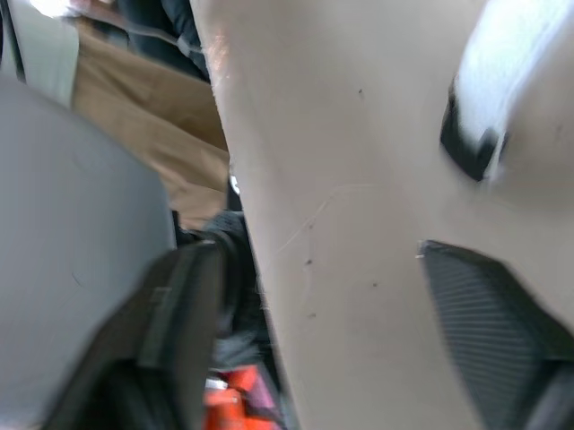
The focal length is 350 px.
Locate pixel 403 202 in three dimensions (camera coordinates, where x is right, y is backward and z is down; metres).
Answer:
(0.037, -0.112, -0.005)

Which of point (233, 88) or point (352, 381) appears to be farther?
point (233, 88)

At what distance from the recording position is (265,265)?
0.144 metres

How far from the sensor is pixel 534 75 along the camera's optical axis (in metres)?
0.093

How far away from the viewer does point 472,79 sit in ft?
0.345

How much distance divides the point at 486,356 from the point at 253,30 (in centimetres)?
19.1

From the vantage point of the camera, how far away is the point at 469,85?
106mm

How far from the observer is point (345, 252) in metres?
0.120

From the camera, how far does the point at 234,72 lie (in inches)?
7.67

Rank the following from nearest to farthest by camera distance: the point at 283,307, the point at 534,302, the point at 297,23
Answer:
the point at 534,302 < the point at 283,307 < the point at 297,23

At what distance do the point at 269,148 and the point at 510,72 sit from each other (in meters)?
0.095

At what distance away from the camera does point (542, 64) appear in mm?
92

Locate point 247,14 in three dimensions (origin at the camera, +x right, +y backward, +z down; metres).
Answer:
(-0.025, -0.202, -0.118)

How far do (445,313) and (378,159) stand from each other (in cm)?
5.8

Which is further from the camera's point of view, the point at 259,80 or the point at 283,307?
the point at 259,80

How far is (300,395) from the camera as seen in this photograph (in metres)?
0.117

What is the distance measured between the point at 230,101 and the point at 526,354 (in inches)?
6.79

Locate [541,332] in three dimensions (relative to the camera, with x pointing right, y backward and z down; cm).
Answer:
(4.4, -6.1, 2.0)

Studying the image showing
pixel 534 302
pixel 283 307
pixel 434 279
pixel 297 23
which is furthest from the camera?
pixel 297 23

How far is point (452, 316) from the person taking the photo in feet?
0.272

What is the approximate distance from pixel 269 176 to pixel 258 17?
0.102 m
